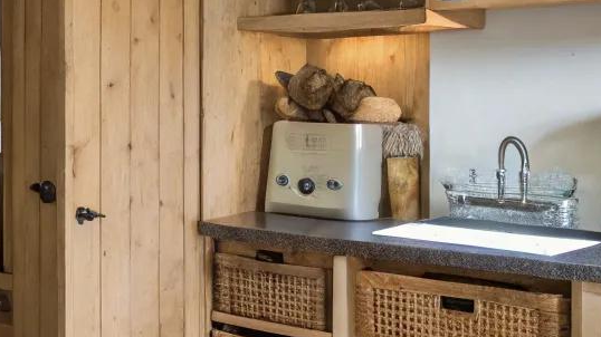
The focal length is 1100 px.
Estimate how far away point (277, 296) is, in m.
2.809
